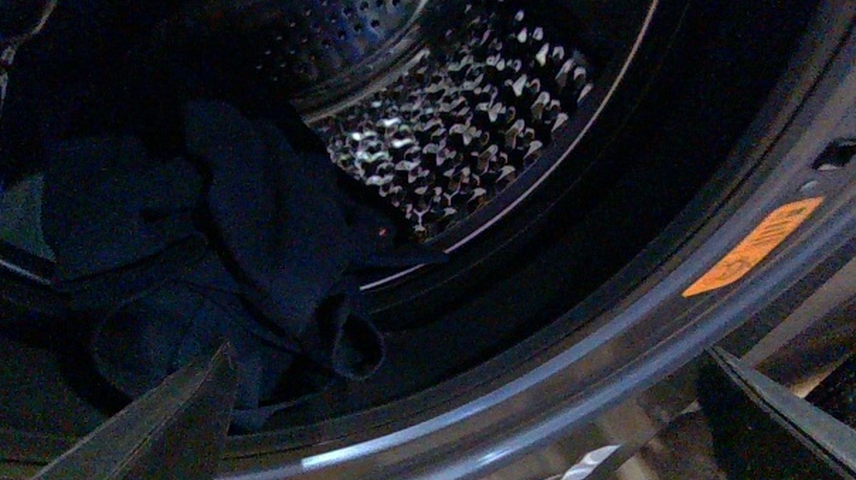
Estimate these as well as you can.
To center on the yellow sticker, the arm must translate right.
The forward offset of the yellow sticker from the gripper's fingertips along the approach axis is 14.4cm.
